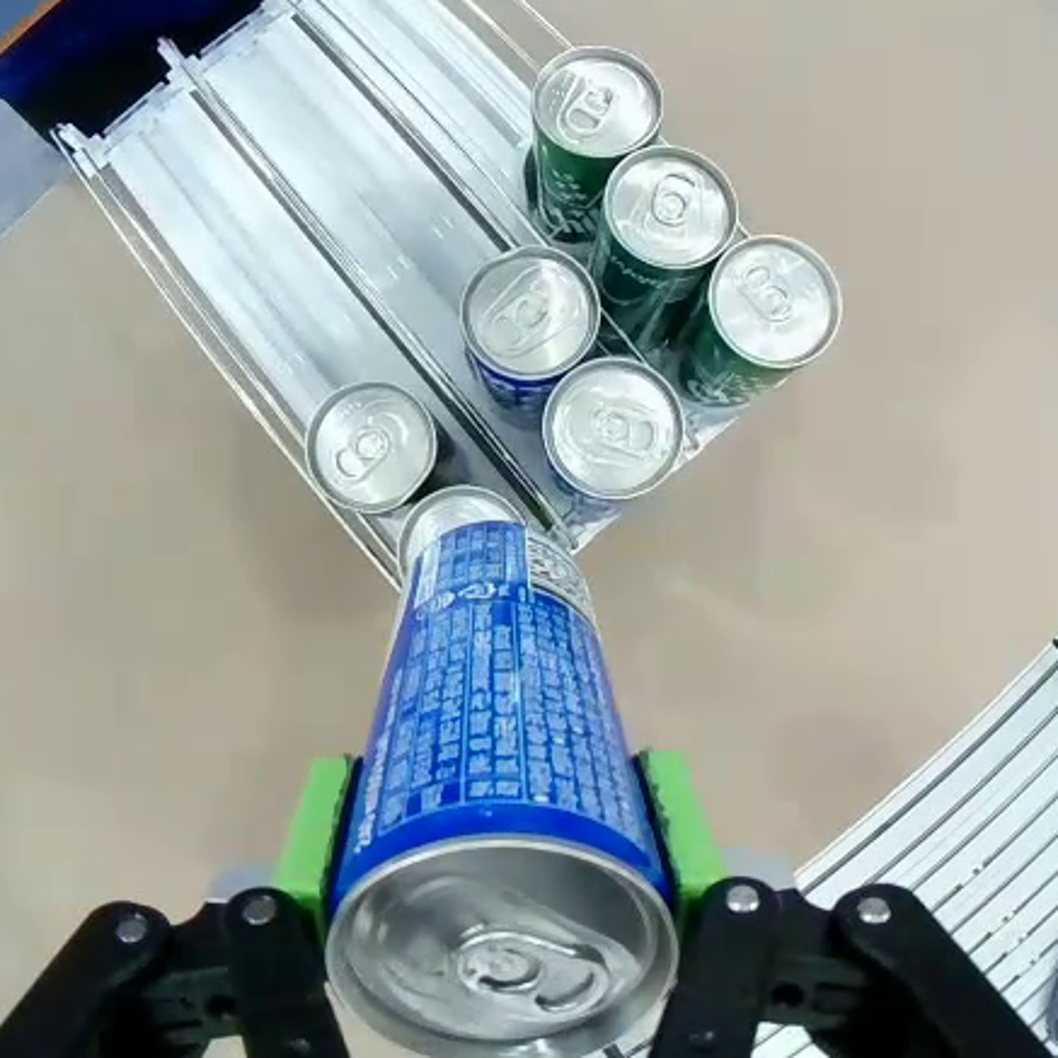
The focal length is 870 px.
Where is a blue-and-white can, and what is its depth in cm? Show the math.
Location: (529, 306)
Edge pixels: (479, 377), (573, 260)
Span in the image = √((573 − 479)² + (377 − 260)²) = 150 px
Actual span ≈ 5.6 cm
Depth = focal length × actual span ÷ span in the image = 870 × 5.6 ÷ 150 = 32.5 cm
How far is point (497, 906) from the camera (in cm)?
10.6
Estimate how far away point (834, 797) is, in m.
0.441
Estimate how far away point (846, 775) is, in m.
0.441
